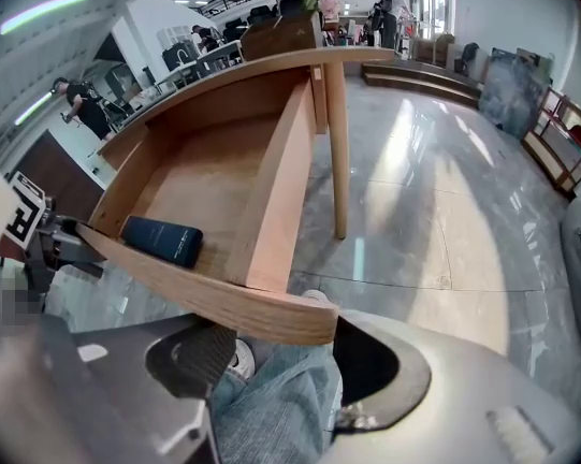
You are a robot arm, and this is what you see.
The camera sees the point at 336,83 at a depth of 18.0 centimeters.
The distance between the camera and the point at 218,131 comes out to 26.2 centimeters.
Measured from the camera, the point at 401,121 is 80.6 centimeters away.
In this image, the depth of the point at 338,148 is roughly 27.3 centimeters.
The estimated depth of the point at 219,103 from the camera is 22.9 centimeters.
From where the picture was taken, the point at 216,105 is about 23.3 centimeters away.
